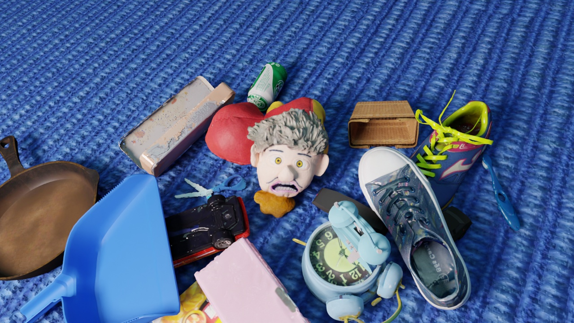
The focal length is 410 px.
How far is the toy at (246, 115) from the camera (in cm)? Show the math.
Edges: (216, 155), (316, 100)
Actual size ~ 20.0 cm
Size in pixels = sqrt((316 - 216)**2 + (155 - 100)**2) = 114 px
Distance from the camera = focal length * actual size / size in pixels = 410 * 20.0 / 114 = 71.9 cm
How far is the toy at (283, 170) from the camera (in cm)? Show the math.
Edges: (283, 112), (283, 216)
Actual size ~ 15.9 cm
Size in pixels = 216 - 112 = 104 px
Distance from the camera = focal length * actual size / size in pixels = 410 * 15.9 / 104 = 62.7 cm
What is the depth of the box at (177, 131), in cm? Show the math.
Edges: (135, 164), (224, 82)
Actual size ~ 22.3 cm
Size in pixels = sqrt((224 - 135)**2 + (164 - 82)**2) = 121 px
Distance from the camera = focal length * actual size / size in pixels = 410 * 22.3 / 121 = 75.6 cm
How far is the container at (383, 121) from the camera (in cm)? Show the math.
Edges: (348, 124), (418, 124)
Actual size ~ 12.0 cm
Size in pixels = 418 - 348 = 70 px
Distance from the camera = focal length * actual size / size in pixels = 410 * 12.0 / 70 = 70.3 cm
